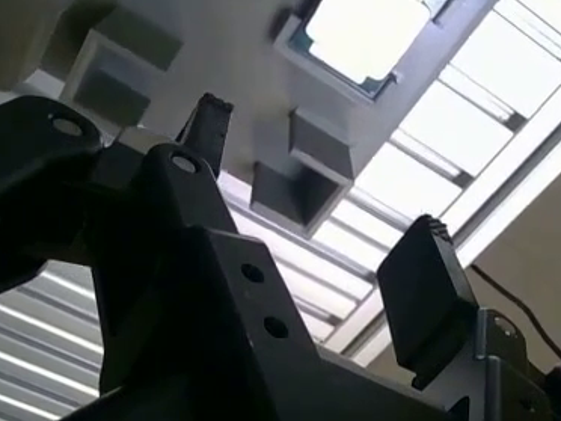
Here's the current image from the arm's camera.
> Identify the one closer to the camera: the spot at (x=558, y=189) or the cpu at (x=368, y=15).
the cpu at (x=368, y=15)
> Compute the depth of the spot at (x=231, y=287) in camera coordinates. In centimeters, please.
approximately 7.9 centimeters
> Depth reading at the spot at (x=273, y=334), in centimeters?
approximately 7.9 centimeters
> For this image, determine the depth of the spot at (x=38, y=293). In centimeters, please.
approximately 36.0 centimeters
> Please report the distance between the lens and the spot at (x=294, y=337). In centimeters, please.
approximately 7.7 centimeters
